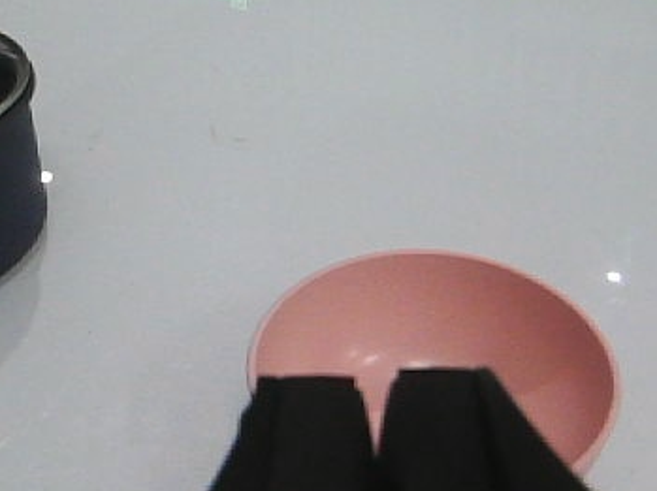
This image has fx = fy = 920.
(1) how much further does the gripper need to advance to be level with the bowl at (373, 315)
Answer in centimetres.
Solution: 25.4
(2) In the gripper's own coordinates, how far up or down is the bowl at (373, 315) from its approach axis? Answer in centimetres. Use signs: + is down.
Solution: 11.8
